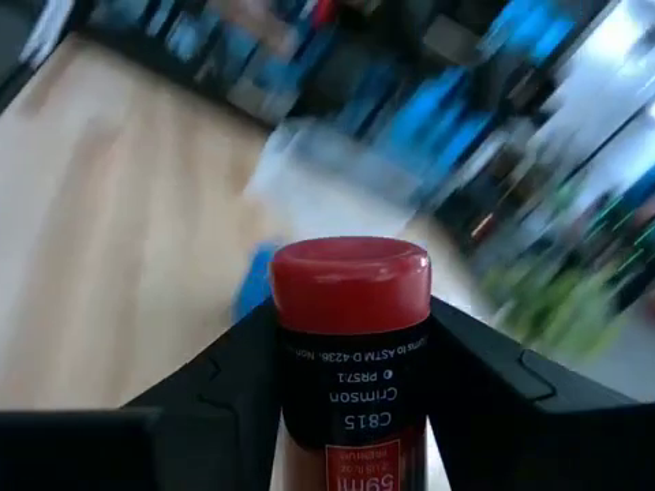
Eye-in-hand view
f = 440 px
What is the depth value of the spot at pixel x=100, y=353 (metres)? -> It's roughly 0.272 m from the lens.
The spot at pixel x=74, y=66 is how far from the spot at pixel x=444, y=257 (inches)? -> That's roughly 24.8 in.
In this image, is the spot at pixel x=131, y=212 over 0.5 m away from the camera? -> nope
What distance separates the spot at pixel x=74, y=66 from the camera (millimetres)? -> It's roughly 512 mm from the lens.
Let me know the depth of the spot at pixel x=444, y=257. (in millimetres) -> I'd estimate 801 mm.
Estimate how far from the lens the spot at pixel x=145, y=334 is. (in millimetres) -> The depth is 303 mm.
